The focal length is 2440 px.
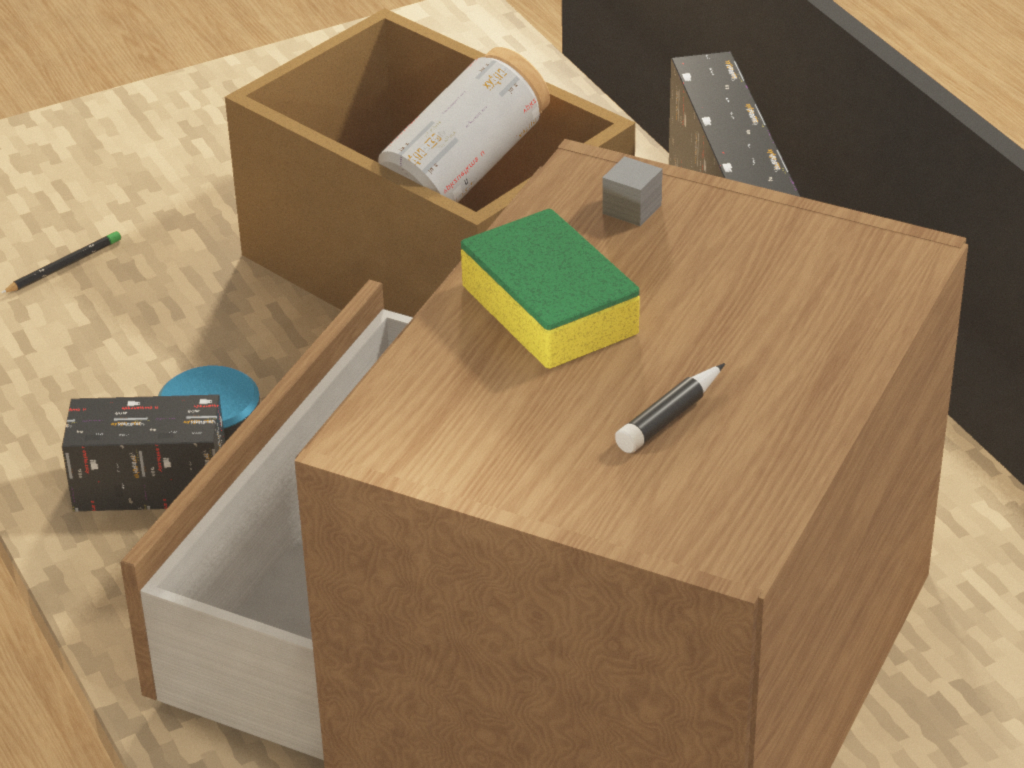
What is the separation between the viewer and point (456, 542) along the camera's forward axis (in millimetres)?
1505

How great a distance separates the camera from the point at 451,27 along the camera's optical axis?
2551mm

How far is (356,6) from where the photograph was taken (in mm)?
4329

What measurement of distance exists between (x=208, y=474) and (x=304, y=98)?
1.747 feet

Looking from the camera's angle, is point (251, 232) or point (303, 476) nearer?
point (303, 476)

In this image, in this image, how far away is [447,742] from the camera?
1.626 meters

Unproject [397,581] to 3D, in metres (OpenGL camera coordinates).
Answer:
(-0.073, -0.125, -1.552)

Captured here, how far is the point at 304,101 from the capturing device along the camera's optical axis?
7.208 feet

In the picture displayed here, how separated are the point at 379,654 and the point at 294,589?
0.914 ft

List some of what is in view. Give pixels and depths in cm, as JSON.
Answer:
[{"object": "marker", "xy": [665, 410], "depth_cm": 153.7}, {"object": "jar", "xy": [470, 124], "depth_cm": 203.6}]

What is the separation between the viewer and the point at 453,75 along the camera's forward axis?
2.206 m

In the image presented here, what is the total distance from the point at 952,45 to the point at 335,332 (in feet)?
8.240

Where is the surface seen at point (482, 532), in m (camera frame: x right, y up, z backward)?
(-0.018, -0.090, -1.489)

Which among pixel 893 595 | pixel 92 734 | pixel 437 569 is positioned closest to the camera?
pixel 437 569

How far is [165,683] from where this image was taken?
1768 millimetres

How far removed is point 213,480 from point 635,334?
0.352 meters

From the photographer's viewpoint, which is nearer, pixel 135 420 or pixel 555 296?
pixel 555 296

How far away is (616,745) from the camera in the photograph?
1550mm
